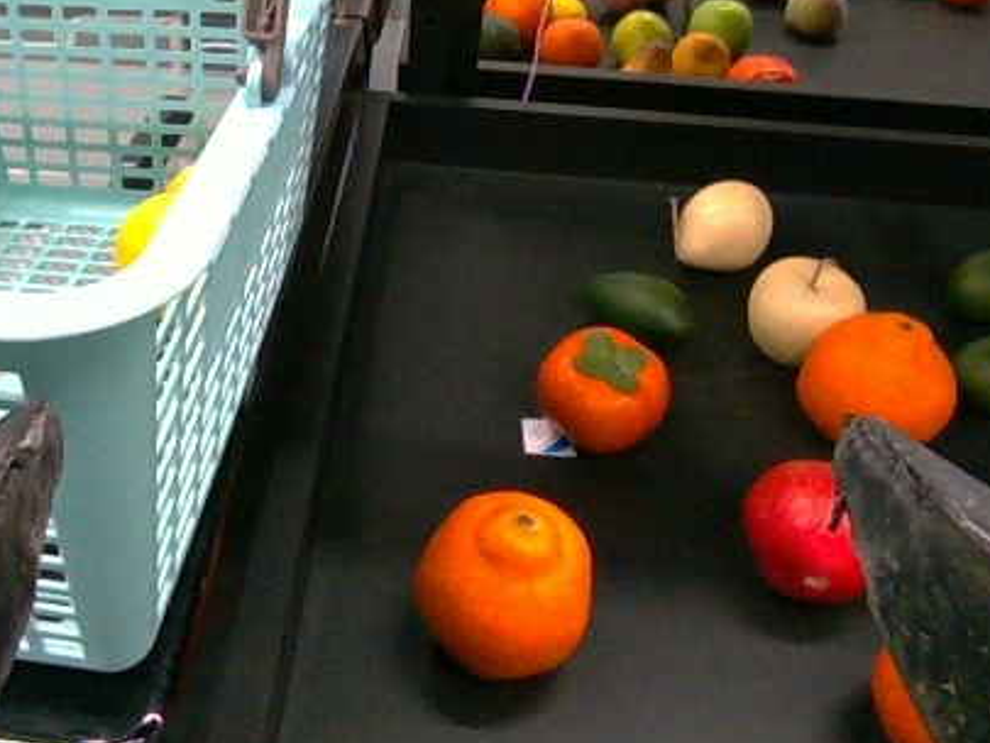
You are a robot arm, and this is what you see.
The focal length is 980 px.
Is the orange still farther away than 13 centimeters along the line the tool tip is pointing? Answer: yes
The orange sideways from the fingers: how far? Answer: right by 6.4 centimeters
